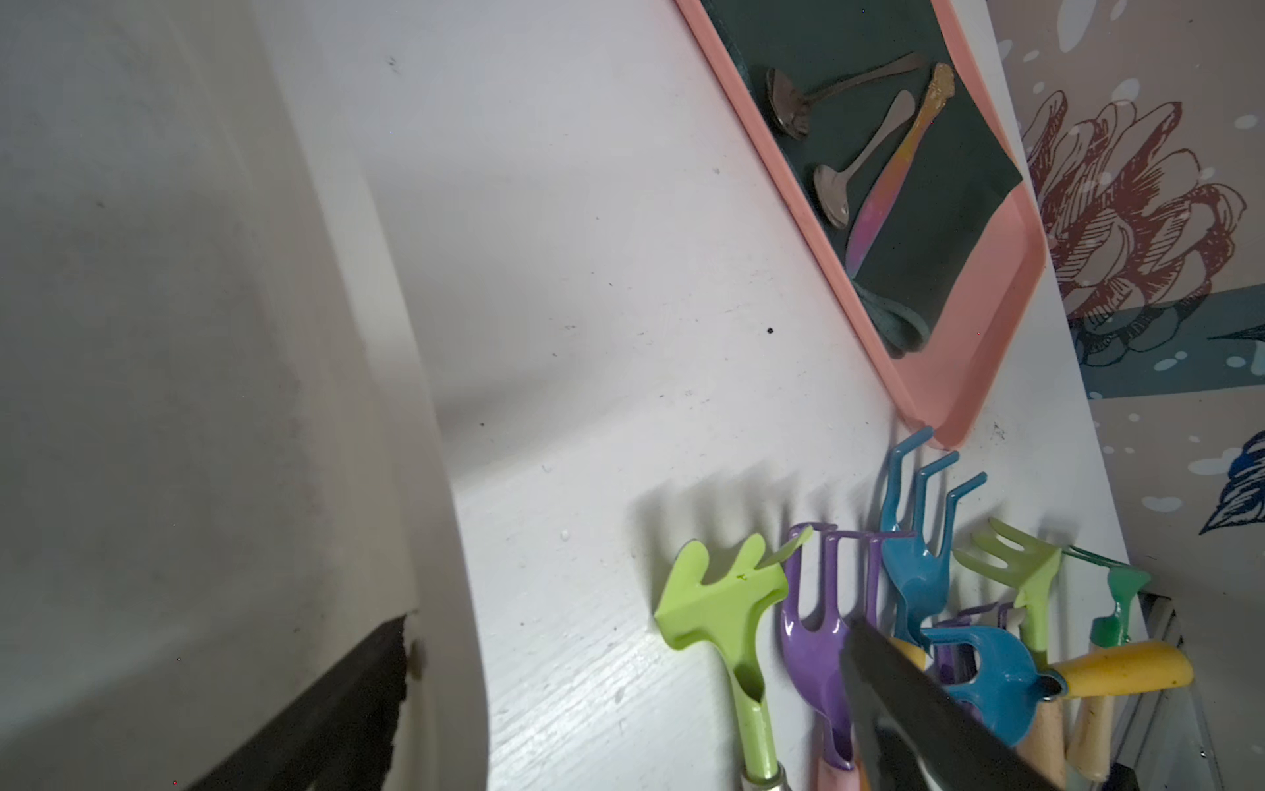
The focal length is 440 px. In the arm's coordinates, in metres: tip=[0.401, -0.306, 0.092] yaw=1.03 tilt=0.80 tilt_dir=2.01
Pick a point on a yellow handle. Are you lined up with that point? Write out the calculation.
Yellow handle: at (1148, 666)
Where the gripper would land, going straight down: (521, 568)
Offset right in the picture: about 0.365 m
Offset up in the picture: about -0.078 m
Picture right, in the arm's axes = (cos(yaw), sin(yaw)) = (cos(1.03), sin(1.03)) = (0.515, 0.857)
Picture up, in the arm's axes = (-sin(yaw), cos(yaw)) = (-0.857, 0.515)
Move = offset right * picture right + offset up * picture up = 0.365 * (0.515, 0.857) + (-0.078) * (-0.857, 0.515) = (0.255, 0.273) m
Goal = tip + move = (0.401, -0.306) + (0.255, 0.273) = (0.656, -0.033) m
Distance to move = sqrt(0.255^2 + 0.273^2) = 0.374 m
Lined up (within 0.02 m)? 0.374 >= 0.02, so no
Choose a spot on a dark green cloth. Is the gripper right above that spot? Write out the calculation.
Dark green cloth: at (823, 39)
Where the gripper would land, going straight down: (521, 568)
Offset right in the picture: about 0.173 m
Offset up in the picture: about 0.275 m
Picture right, in the arm's axes = (cos(yaw), sin(yaw)) = (cos(1.03), sin(1.03)) = (0.515, 0.857)
Picture up, in the arm's axes = (-sin(yaw), cos(yaw)) = (-0.857, 0.515)
Move = offset right * picture right + offset up * picture up = 0.173 * (0.515, 0.857) + 0.275 * (-0.857, 0.515) = (-0.147, 0.290) m
Goal = tip + move = (0.401, -0.306) + (-0.147, 0.290) = (0.254, -0.016) m
Distance to move = sqrt((-0.147)^2 + 0.290^2) = 0.325 m
Lined up (within 0.02 m)? 0.325 >= 0.02, so no
